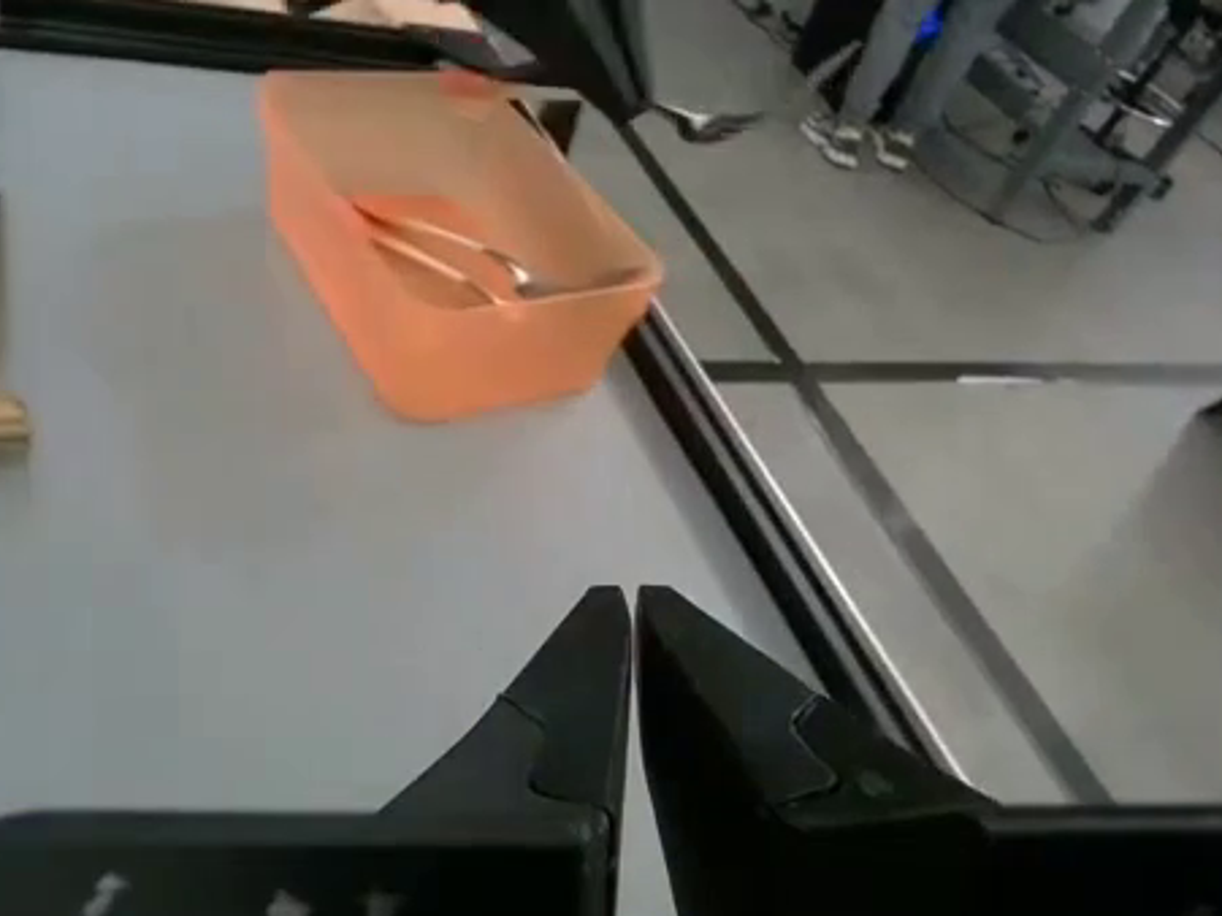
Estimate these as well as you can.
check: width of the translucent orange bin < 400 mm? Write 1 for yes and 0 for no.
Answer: 1
